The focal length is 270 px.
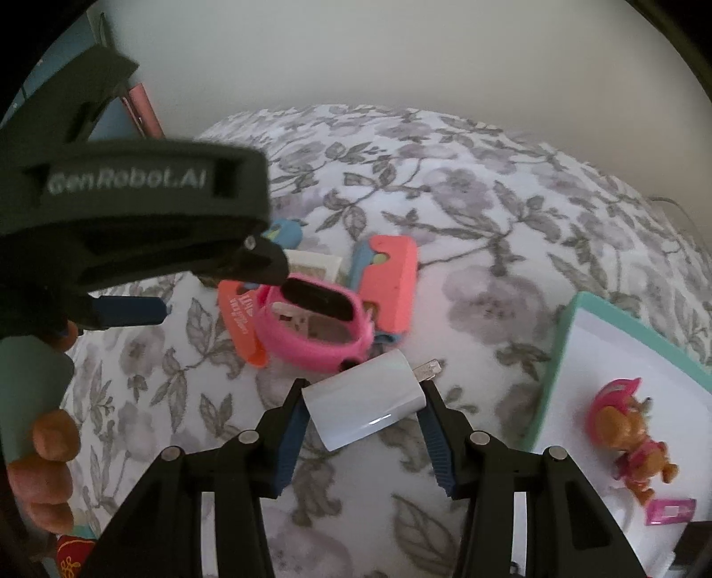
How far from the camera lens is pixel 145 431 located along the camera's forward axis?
5.81 inches

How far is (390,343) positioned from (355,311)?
35mm

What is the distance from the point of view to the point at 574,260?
0.16m

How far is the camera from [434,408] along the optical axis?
91 millimetres

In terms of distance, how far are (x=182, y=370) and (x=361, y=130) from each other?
351mm

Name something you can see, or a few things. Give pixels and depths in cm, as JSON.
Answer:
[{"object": "white charger", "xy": [365, 405], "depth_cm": 9.4}, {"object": "box", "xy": [561, 356], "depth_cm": 10.6}, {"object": "blanket", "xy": [445, 178], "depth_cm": 22.8}]

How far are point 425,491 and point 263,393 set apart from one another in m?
0.11

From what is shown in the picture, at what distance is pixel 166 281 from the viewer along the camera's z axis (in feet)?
0.73

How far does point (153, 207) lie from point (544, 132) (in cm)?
44.8

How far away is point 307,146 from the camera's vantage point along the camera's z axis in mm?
312

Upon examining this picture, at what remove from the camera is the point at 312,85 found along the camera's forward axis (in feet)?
1.33

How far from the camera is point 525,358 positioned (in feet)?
0.46

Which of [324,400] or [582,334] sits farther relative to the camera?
[582,334]

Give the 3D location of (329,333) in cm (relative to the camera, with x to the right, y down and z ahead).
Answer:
(-1.9, 1.2, 16.6)

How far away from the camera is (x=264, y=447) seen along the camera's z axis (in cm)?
7.2

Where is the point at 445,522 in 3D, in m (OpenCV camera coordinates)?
(0.043, 0.105, 0.104)

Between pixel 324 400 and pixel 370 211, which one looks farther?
pixel 370 211

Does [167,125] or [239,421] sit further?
[167,125]
